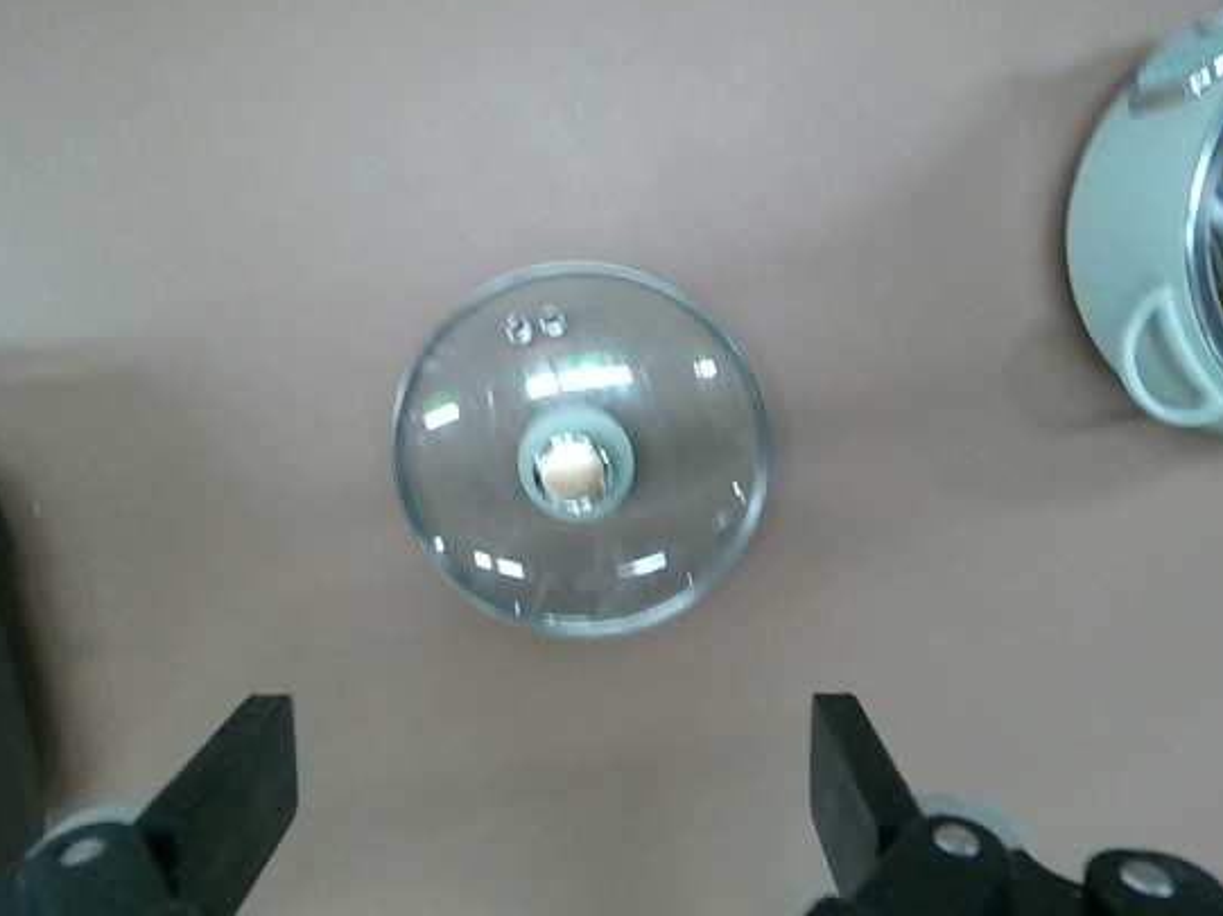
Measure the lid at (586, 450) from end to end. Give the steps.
True size ≈ 23.7 cm
Opposite edges: (394, 450), (767, 450)
Size in pixels = 767 - 394 = 373 px
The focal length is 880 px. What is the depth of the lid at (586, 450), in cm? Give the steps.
Distance from the camera = focal length * true size / size in pixels = 880 * 23.7 / 373 = 55.9 cm
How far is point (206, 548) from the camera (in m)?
0.573
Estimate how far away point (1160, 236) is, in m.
0.431
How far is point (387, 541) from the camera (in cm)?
57.0
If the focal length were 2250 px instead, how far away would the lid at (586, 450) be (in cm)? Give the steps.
Distance from the camera = focal length * true size / size in pixels = 2250 * 23.7 / 373 = 143.0 cm
